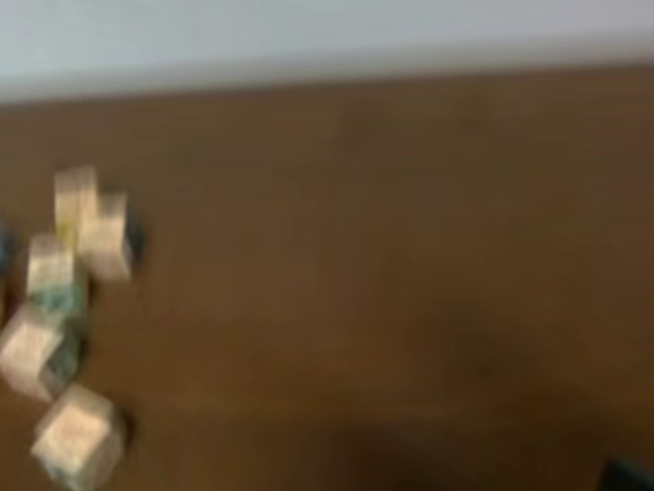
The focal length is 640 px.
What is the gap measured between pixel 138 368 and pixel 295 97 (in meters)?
0.293

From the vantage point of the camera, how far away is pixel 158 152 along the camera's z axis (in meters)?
0.515

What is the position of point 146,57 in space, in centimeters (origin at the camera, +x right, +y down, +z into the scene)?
(-16.0, -16.5, 56.0)

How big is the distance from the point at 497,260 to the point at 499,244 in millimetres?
15

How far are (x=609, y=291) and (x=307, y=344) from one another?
18.0 centimetres

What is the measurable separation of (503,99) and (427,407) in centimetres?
30.2

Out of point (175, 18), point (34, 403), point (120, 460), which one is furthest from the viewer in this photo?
point (175, 18)

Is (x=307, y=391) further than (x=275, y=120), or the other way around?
(x=275, y=120)

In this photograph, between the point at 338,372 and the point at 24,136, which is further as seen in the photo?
the point at 24,136

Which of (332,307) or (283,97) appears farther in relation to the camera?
(283,97)

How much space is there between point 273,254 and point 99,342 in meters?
0.126

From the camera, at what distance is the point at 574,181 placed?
0.463m

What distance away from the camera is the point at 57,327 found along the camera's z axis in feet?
1.268

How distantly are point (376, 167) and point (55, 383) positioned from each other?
27.2 centimetres

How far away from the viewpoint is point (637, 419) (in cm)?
32.9

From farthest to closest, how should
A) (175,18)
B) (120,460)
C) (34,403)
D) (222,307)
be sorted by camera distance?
(175,18), (222,307), (34,403), (120,460)

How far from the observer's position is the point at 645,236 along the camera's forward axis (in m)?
0.421

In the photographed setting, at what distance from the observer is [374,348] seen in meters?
0.366

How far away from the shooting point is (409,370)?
0.355m

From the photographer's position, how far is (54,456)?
29.0 cm

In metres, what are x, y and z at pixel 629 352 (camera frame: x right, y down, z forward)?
(0.162, 0.058, 0.358)

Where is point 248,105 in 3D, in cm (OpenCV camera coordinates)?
(-6.9, -12.1, 55.8)

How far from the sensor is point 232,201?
18.40 inches
